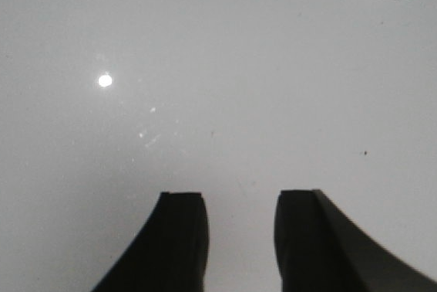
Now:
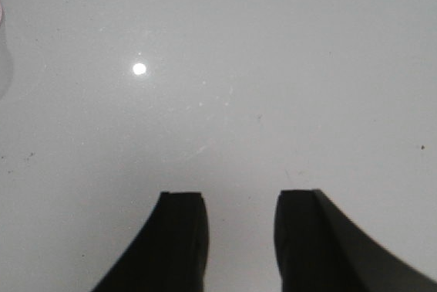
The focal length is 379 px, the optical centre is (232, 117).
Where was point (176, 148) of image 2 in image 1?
[141, 161]
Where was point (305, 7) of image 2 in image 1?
[267, 16]
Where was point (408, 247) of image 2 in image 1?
hidden
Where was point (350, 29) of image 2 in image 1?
[310, 37]
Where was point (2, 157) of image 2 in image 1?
out of view
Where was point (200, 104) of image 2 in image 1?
[165, 115]
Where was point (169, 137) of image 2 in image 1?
[134, 150]
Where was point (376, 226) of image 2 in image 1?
hidden
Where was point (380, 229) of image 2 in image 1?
hidden
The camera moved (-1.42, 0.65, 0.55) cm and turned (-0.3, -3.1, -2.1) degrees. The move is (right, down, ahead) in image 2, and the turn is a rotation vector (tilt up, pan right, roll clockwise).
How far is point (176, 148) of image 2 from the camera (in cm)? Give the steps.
Same point in image 1: (141, 161)
Lens distortion: small
Without the rotation = (141, 161) rotated by (0.3, 3.1, 2.1) degrees = (161, 156)
Parallax in x = 161 - 176 = -15 px
Pixels from centre = 161 - 232 = -71 px
Depth = (focal length * move right - pixels from centre * move ahead) / parallax = (379 * (-1.42) - (-71) * 0.55) / (-15) = (-538.18 - (-39.05)) / (-15) = -499.13 / (-15) = 33.3 cm
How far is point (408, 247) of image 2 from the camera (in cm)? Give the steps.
Same point in image 1: hidden, so can't triangulate
Depth ≈ 31.1 cm
